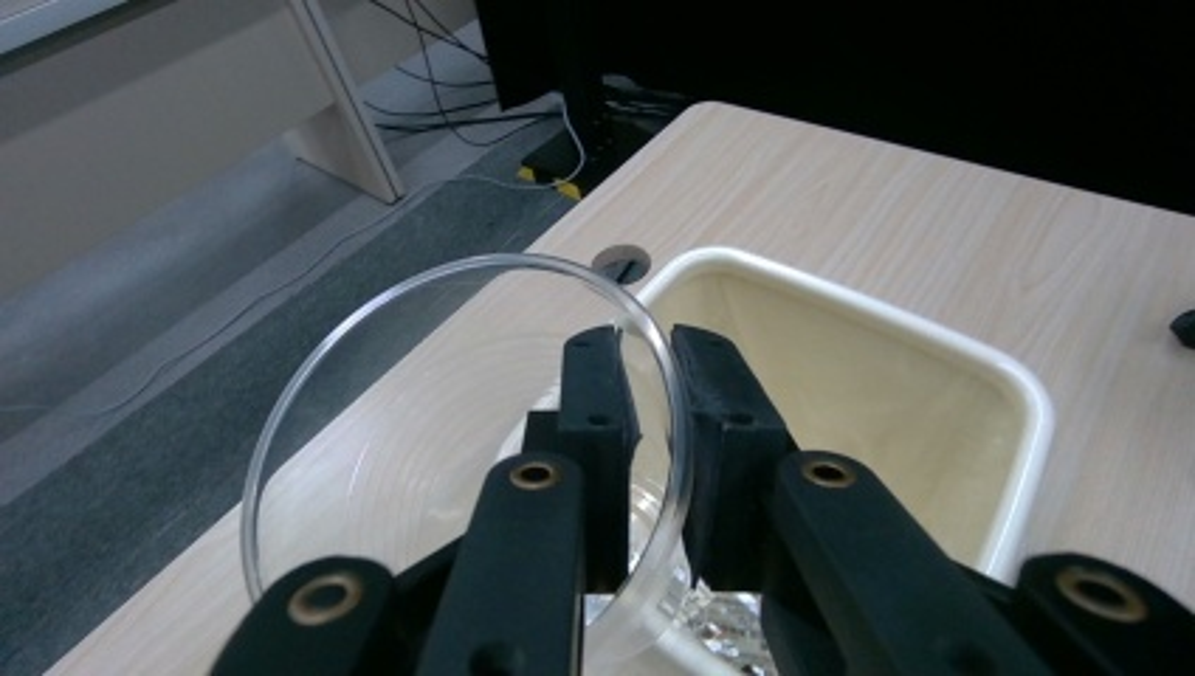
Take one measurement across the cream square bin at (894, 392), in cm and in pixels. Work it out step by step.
True span ≈ 15.1 cm
Opposite edges: (701, 251), (1032, 494)
Span in pixels = √((1032 − 701)² + (494 − 251)²) = 411 px
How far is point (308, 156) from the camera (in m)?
1.95
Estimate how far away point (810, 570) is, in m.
0.06
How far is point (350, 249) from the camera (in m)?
1.66
